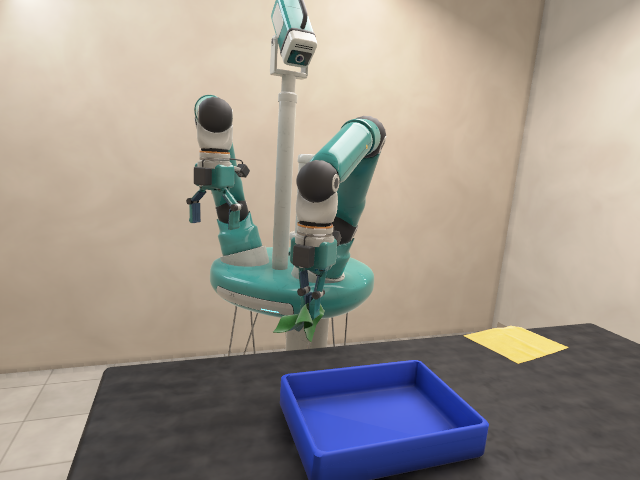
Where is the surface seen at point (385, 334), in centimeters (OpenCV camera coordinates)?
(45.4, 65.5, 283.0)

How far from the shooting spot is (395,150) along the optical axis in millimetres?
2554

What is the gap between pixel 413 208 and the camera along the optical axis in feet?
8.81

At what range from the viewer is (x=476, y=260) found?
2.94 m

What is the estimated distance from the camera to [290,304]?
3.766 ft

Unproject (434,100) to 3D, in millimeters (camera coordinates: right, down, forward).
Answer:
(719, -875, 2565)

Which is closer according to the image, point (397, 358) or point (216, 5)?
point (397, 358)

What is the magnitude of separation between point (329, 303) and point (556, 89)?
2329 mm

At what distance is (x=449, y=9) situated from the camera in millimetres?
2466

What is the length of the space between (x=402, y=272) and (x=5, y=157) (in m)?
2.29

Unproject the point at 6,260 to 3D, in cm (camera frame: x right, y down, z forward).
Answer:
(-155.2, 10.1, 202.3)

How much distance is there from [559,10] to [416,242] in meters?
1.69

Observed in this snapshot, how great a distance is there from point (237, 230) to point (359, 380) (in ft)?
2.28

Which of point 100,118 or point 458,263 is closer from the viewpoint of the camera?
point 100,118

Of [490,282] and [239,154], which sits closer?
[239,154]

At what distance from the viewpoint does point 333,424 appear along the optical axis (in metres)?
0.71

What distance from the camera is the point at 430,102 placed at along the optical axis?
2.56 meters

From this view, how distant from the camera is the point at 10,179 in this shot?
6.418ft

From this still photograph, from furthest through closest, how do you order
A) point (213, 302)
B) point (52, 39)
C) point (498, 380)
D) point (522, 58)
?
1. point (522, 58)
2. point (213, 302)
3. point (52, 39)
4. point (498, 380)

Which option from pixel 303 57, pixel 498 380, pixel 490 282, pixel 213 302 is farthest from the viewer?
pixel 490 282

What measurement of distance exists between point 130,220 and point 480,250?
229.5cm

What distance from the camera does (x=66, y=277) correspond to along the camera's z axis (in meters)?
2.12

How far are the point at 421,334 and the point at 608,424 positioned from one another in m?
2.18
